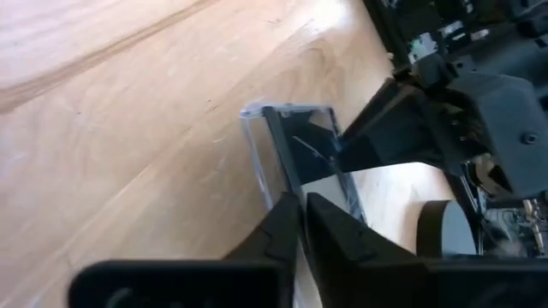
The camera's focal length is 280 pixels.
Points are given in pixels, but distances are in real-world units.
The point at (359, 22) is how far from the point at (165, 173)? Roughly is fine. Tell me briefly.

About 303 millimetres, straight-line.

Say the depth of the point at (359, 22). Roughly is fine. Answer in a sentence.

It's roughly 332 millimetres from the lens.

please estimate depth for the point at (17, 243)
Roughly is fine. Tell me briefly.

Around 94 millimetres.

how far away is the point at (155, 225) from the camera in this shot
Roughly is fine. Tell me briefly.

About 126 millimetres.

